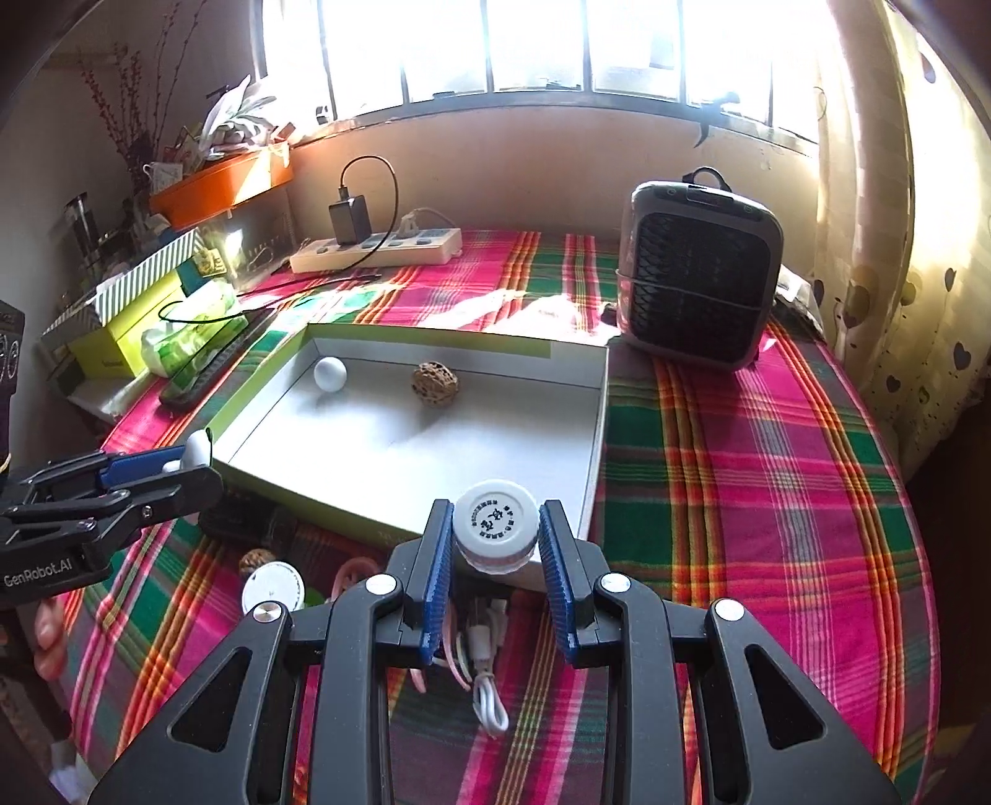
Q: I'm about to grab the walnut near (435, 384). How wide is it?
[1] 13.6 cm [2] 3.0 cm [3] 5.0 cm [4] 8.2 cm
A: 2
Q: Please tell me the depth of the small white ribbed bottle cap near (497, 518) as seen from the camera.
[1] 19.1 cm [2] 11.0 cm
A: 2
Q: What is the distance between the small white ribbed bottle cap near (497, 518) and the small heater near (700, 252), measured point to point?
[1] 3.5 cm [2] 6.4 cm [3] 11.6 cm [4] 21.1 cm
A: 4
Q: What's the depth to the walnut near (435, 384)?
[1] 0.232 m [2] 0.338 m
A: 1
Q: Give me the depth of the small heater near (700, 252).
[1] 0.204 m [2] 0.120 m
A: 1
